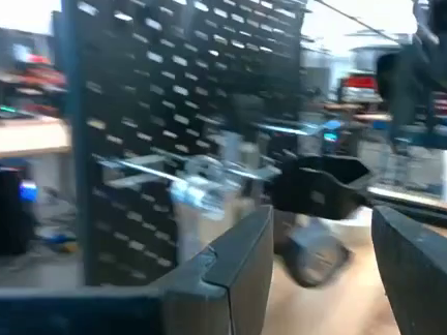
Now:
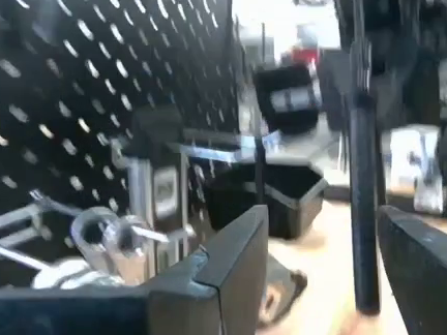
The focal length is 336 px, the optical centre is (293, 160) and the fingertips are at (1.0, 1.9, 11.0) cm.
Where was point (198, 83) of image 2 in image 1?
[275, 83]
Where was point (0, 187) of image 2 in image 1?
[136, 139]
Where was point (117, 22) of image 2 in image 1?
[224, 28]
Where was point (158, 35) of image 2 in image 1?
[250, 41]
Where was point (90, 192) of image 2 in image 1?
[194, 153]
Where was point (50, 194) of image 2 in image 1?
[168, 151]
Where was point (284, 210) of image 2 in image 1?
[334, 190]
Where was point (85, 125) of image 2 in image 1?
[193, 104]
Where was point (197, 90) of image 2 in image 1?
[273, 89]
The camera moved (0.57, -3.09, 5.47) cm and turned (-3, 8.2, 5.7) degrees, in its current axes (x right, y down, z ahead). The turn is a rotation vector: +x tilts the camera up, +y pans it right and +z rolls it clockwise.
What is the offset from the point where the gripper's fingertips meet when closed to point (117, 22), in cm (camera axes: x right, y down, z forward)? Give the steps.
Same point in image 1: (224, 28)
Lens distortion: small
With the camera's turn undone = (224, 28) rotated by (3, -8.2, -5.7) degrees = (155, 11)
Shift in x = 155 - 117 = 38 px
Pixels from centre = 155 - 293 = -138 px
Depth = (focal length · move right - pixels from centre · move ahead) / shift = (336 · 0.57 - (-138) · 5.47) / 38 = (191.52 - (-754.86)) / 38 = 946.38 / 38 = 24.9 cm
Right of the camera ≈ -13.2 cm
Down from the camera ≈ -10.4 cm
Offset = (right, down, depth) - fingertips = (-13.2, -10.4, 24.9) - (1.0, 1.9, 11.0) = (-14.2, -12.3, 13.9) cm
Is that point where the fingertips would close? no
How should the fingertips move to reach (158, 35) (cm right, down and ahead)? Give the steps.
Same point in image 1: (250, 41)
Lens distortion: small
With the camera's turn undone = (250, 41) rotated by (3, -8.2, -5.7) degrees = (185, 24)
Shift in x = 185 - 158 = 27 px
Pixels from centre = 185 - 293 = -108 px
Depth = (focal length · move right - pixels from centre · move ahead) / shift = (336 · 0.57 - (-108) · 5.47) / 27 = (191.52 - (-590.76)) / 27 = 782.28 / 27 = 29.0 cm
Right of the camera = (x - centre x) · depth / focal length = (158 - 293) · 29.0 / 336 = -11.7 cm
Down from the camera = (y - centre y) · depth / focal length = (35 - 160) · 29.0 / 336 = -10.8 cm
Offset = (right, down, depth) - fingertips = (-11.7, -10.8, 29.0) - (1.0, 1.9, 11.0) = (-12.7, -12.7, 18.0) cm
Is that point where the fingertips would close? no
